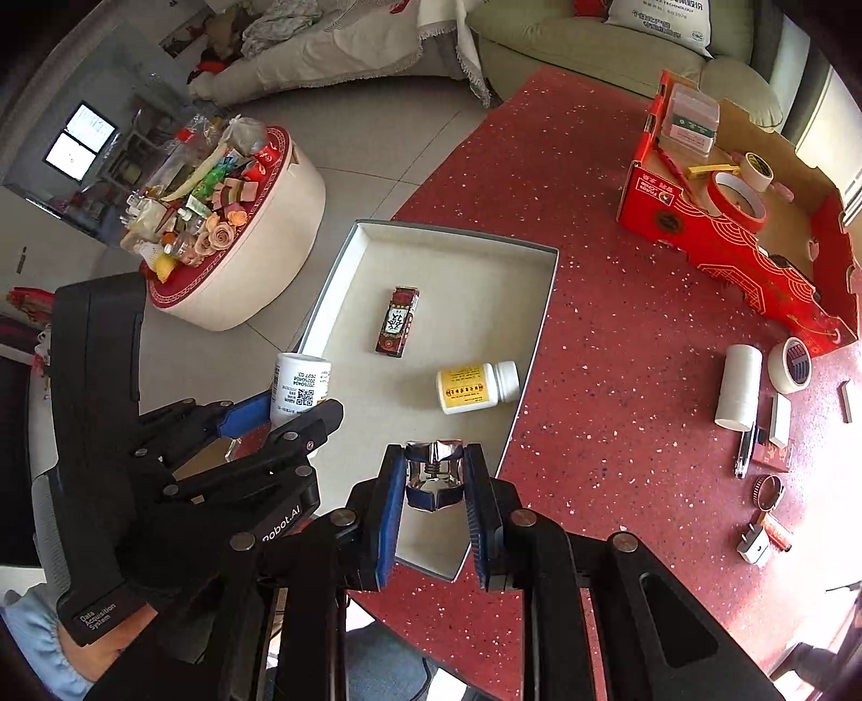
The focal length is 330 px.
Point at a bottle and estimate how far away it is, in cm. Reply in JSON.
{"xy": [471, 387], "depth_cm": 24.7}
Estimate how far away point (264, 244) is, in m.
0.836
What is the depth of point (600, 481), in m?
0.241
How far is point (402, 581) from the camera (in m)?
0.266
